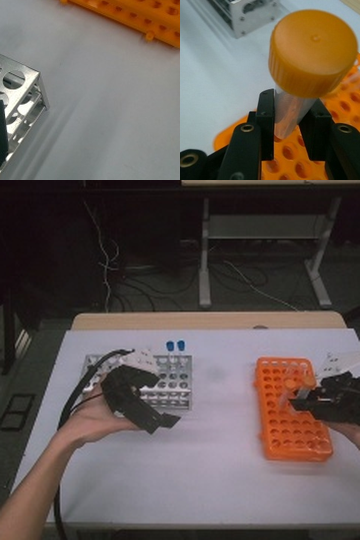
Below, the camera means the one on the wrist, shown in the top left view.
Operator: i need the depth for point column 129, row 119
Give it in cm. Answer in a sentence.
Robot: Looking through the camera, point column 129, row 119 is about 25.6 cm away.
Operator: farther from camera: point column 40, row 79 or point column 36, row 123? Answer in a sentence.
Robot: Comparing point column 40, row 79 with point column 36, row 123, the object at greater depth is point column 36, row 123.
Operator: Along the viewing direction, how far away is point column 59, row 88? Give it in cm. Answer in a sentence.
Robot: In this image, the depth of point column 59, row 88 is roughly 26.9 cm.
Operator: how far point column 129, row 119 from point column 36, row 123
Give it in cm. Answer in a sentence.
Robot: As the crow flies, point column 129, row 119 to point column 36, row 123 is 10.7 cm.
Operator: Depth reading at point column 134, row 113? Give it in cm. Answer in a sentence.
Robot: Looking through the camera, point column 134, row 113 is about 26.0 cm away.
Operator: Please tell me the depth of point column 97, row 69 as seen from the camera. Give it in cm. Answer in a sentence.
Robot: Point column 97, row 69 sits 28.5 cm from the camera.
